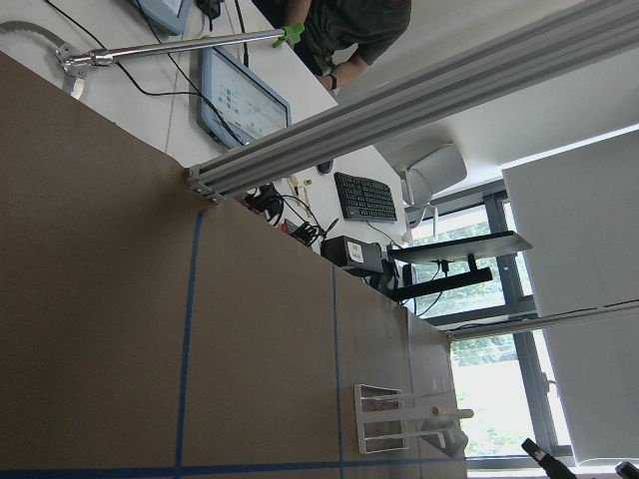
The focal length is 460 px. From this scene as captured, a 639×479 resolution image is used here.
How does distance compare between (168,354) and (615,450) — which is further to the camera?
(615,450)

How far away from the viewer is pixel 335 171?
140.3cm

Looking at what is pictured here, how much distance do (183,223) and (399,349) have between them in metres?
0.764

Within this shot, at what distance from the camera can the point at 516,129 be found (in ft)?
8.417

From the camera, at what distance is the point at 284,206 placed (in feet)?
3.585

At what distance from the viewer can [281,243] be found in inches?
33.60

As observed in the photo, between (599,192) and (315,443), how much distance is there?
2.453 m

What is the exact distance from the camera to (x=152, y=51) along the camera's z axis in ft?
2.560

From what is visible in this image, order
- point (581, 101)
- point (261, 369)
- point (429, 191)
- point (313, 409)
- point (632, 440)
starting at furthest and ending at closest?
point (429, 191), point (581, 101), point (632, 440), point (313, 409), point (261, 369)

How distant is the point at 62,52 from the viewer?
2.141ft

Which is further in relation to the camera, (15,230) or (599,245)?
(599,245)

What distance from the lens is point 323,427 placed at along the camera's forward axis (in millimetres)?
830

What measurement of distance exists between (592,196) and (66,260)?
9.107ft

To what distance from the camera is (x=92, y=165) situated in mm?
545

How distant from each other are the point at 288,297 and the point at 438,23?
78.48 inches

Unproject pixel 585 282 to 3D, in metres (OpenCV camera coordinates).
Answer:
(1.439, 0.221, 2.510)

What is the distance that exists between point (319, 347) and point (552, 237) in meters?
2.224

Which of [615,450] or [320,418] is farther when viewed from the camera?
[615,450]

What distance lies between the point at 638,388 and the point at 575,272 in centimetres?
64.2

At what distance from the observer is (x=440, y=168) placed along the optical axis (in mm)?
2675

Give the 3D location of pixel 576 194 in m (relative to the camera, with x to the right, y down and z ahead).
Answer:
(1.459, -0.274, 2.636)

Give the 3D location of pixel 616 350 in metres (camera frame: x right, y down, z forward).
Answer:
(1.485, 0.545, 2.316)

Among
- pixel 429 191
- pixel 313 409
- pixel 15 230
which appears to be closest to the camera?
pixel 15 230
